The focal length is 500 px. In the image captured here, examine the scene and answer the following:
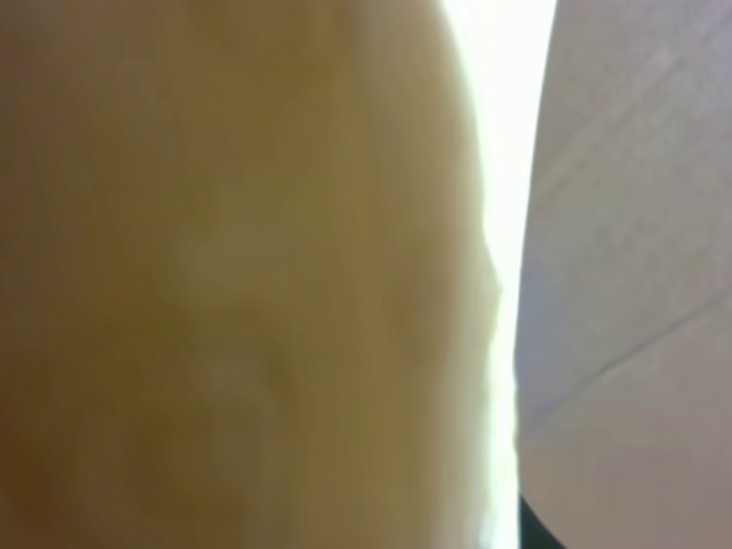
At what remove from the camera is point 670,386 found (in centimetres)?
34.3

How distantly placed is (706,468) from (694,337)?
10.2 cm

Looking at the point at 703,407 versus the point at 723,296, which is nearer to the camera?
the point at 723,296

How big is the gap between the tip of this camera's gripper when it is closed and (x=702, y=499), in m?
0.379

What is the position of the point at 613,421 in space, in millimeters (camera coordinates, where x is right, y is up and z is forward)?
(195, -116, 376)

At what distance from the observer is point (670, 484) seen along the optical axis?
36.2cm

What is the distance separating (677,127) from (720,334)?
5.53 inches

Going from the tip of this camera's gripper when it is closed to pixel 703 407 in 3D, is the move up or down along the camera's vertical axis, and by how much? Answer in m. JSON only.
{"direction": "down", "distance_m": 0.060}

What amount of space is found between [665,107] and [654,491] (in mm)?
288

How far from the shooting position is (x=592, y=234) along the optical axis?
1.143ft

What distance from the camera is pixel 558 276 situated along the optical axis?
0.372m

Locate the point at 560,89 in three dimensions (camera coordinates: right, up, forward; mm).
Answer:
(136, 129, 334)

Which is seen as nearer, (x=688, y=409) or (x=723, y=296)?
(x=723, y=296)

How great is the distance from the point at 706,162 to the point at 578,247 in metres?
0.098

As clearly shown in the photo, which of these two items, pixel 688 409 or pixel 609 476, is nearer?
pixel 688 409

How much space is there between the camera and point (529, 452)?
0.431m

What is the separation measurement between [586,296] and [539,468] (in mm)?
171

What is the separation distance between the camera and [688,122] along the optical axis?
29.3cm

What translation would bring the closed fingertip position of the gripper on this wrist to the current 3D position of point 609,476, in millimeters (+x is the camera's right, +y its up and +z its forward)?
(194, -131, 297)

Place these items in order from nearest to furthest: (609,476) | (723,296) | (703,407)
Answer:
(723,296)
(703,407)
(609,476)

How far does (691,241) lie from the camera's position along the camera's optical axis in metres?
0.310

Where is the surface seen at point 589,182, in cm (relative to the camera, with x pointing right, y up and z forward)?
(15.8, 6.5, 33.9)

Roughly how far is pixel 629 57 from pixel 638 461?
0.298 m

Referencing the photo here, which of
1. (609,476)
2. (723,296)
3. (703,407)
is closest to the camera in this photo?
(723,296)

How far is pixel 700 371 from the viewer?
1.076 ft

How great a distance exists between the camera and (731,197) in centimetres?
29.0
